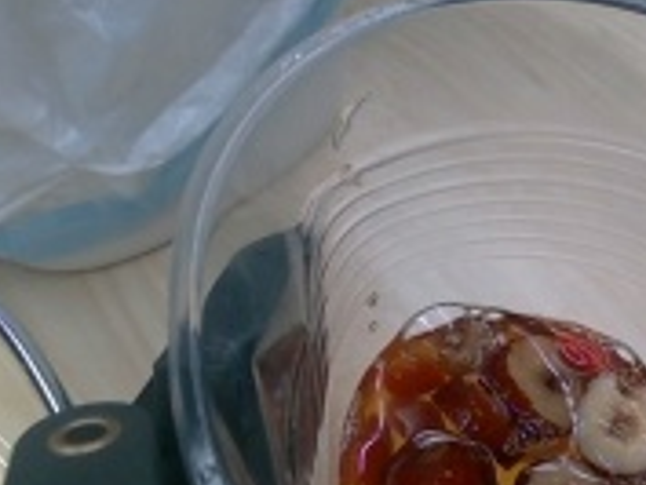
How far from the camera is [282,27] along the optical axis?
0.266 metres

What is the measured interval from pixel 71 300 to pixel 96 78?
0.113 metres

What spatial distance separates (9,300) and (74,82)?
12.0cm

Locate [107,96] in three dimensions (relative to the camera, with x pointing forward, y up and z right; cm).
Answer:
(25.3, 4.4, -6.4)

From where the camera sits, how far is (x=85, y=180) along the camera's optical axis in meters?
0.274

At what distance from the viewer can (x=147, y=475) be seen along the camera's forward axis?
7.1 cm

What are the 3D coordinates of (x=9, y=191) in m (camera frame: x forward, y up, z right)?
(0.276, 0.017, -0.100)

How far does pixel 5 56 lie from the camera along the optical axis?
0.769 feet

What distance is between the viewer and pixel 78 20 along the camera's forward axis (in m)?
0.234

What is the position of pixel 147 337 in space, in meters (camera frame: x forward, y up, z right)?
(0.316, -0.036, -0.065)

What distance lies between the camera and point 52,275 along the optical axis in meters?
0.337

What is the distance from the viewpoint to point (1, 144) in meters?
0.258

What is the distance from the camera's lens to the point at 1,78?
238 mm

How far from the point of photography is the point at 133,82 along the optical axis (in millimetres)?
253
